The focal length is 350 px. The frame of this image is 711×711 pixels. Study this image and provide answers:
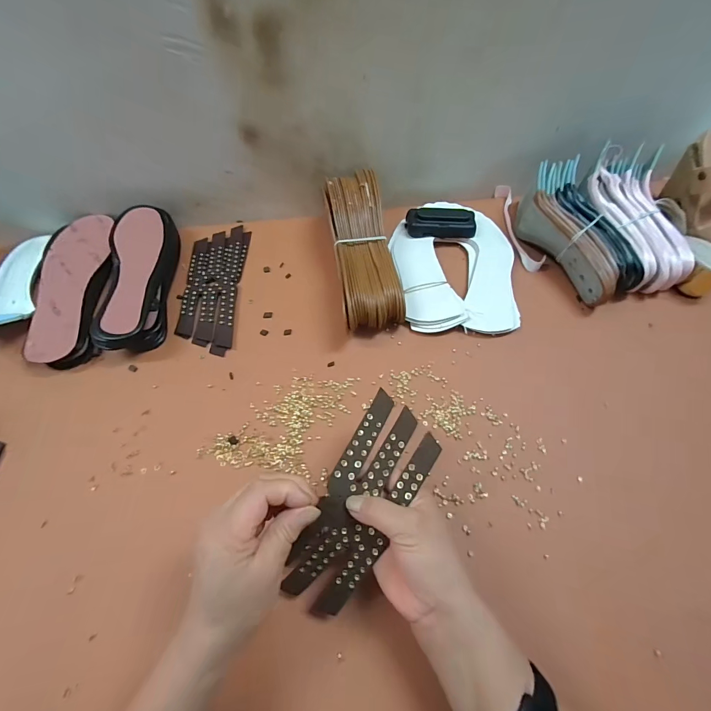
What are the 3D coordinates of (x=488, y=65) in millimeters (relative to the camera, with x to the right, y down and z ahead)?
(179, -388, 445)

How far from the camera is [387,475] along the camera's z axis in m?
0.296

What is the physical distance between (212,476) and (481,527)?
28.1 cm

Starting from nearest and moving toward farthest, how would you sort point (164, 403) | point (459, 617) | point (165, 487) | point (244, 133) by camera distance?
point (459, 617) → point (165, 487) → point (164, 403) → point (244, 133)

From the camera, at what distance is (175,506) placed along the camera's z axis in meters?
0.355

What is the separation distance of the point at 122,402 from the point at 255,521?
0.274 metres

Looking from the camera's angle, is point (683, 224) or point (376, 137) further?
point (683, 224)

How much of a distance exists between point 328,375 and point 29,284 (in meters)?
0.417

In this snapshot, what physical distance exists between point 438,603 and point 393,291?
31.6 centimetres

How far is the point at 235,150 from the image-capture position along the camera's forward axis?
0.483 meters

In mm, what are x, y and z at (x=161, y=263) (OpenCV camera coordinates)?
(-260, -124, 471)

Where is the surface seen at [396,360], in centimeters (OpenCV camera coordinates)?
(5.3, 0.6, 44.2)

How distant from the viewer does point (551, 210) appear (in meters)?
0.471

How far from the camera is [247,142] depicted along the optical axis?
477 millimetres

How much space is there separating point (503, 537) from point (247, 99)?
582mm

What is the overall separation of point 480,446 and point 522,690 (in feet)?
0.649

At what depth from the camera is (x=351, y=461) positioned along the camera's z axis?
0.293 metres

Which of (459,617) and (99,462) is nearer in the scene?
(459,617)

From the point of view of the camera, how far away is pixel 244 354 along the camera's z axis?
44.5 cm

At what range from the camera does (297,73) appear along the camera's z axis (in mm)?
416

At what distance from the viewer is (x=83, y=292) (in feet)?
1.505

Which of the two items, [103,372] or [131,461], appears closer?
[131,461]

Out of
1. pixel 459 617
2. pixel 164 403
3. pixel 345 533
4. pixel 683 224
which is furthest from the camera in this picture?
pixel 683 224
